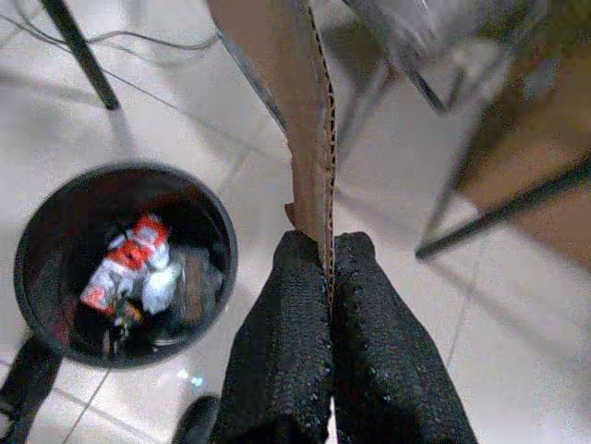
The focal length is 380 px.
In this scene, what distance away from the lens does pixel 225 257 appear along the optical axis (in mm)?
525

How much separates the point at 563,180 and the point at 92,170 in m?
0.541

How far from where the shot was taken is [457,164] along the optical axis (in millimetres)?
830

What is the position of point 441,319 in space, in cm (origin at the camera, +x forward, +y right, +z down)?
(71.6, 28.0, 19.2)

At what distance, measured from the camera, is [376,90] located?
49.8 cm

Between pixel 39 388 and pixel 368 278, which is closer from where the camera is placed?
pixel 368 278

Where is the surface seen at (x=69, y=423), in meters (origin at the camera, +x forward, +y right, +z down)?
(0.574, -0.344, 0.312)

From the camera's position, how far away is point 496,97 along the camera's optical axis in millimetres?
858

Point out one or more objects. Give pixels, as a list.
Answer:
- black bin (223, 246)

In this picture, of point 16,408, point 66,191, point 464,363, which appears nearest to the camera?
point 66,191

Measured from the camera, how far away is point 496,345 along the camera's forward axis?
0.720 metres

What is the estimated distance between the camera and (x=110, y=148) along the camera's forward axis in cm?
71.1

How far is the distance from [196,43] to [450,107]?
58.4 centimetres

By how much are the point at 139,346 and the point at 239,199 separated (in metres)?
0.306

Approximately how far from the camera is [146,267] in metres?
0.558

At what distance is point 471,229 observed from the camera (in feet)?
1.945

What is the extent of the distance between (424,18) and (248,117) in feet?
1.491

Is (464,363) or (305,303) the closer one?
(305,303)
